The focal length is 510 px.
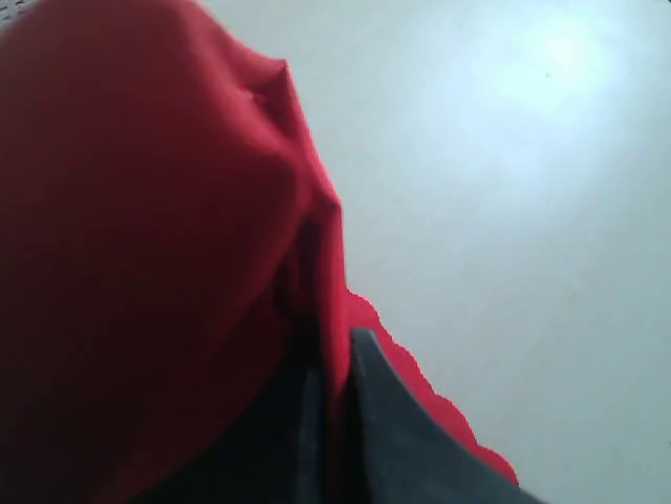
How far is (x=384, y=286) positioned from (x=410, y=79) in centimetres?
15.1

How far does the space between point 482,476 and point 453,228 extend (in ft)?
0.90

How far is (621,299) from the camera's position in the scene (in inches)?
13.26

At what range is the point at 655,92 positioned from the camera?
419mm

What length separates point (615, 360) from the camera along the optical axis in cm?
32.0

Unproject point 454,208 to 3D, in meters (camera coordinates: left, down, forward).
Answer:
(-0.079, -0.013, 0.337)

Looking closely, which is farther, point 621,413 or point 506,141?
point 506,141

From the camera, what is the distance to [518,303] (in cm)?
32.2

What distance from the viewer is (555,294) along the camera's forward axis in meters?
0.33

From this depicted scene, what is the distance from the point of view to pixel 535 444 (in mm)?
290

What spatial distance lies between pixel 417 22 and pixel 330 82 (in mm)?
90

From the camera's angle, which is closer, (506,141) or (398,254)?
(398,254)

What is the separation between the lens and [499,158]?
0.36m

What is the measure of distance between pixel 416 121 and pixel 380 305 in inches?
5.19

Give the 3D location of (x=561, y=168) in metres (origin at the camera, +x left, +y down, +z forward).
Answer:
(-0.161, -0.042, 0.369)

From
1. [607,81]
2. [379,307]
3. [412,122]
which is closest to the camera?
[379,307]

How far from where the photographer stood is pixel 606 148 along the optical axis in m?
0.39
